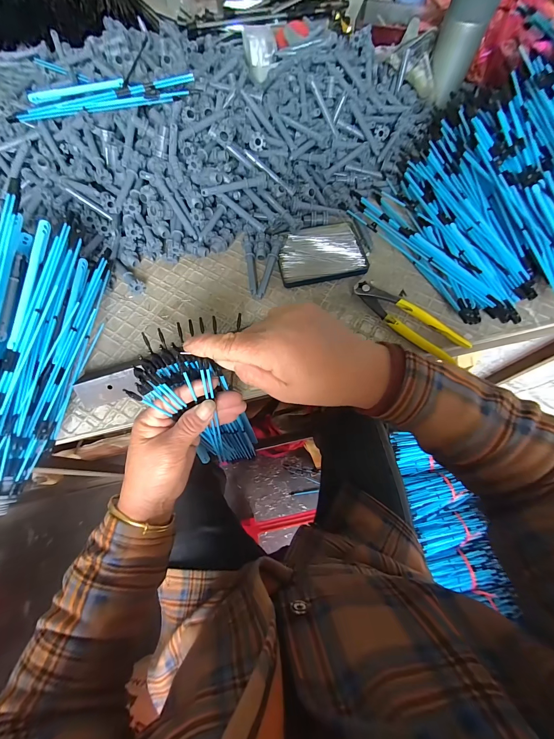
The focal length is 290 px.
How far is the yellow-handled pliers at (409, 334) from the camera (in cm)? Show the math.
Edge pixels: (354, 285), (455, 361)
Physical size across the view ≈ 17.1 cm
Size in the image = √((455 - 354)² + (361 - 285)²) = 126 px
Distance from the camera = focal length · physical size / size in the image = 290 · 17.1 / 126 = 39.4 cm
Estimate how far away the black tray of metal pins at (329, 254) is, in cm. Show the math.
Edge pixels: (278, 264), (363, 248)
Physical size across the view ≈ 13.1 cm
Size in the image = √((363 - 278)² + (264 - 248)²) = 86 px
Distance from the camera = focal length · physical size / size in the image = 290 · 13.1 / 86 = 44.2 cm
